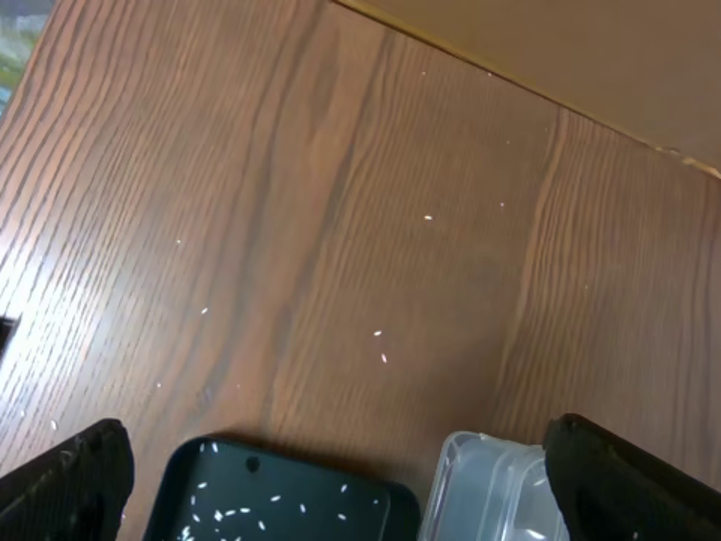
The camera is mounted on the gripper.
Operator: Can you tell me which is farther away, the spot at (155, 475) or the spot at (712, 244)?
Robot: The spot at (712, 244)
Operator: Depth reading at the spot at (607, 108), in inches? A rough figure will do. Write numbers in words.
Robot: Nineteen inches
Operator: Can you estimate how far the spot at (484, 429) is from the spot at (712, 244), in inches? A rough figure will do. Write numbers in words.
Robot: Thirteen inches
